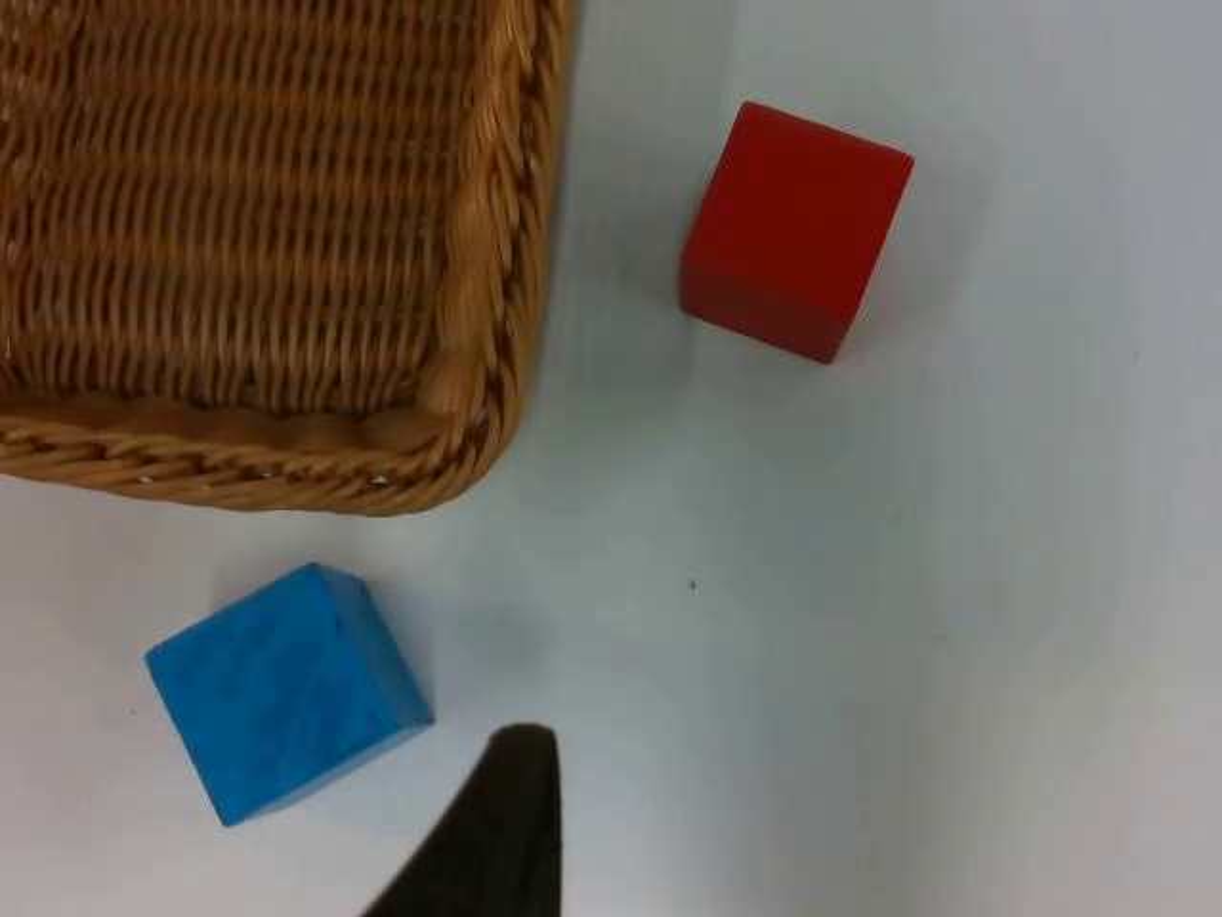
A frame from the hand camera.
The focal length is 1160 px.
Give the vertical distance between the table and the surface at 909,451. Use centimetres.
0.0 centimetres.

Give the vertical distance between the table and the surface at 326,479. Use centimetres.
6.2 centimetres.

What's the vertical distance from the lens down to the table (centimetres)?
34.1 centimetres.

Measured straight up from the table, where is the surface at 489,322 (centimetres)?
5.9 centimetres.

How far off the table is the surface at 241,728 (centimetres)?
4.8 centimetres.

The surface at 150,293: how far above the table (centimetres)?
1.5 centimetres.

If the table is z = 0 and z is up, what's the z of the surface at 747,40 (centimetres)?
0.0 centimetres.

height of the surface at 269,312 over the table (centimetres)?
1.6 centimetres.

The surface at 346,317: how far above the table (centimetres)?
1.5 centimetres.

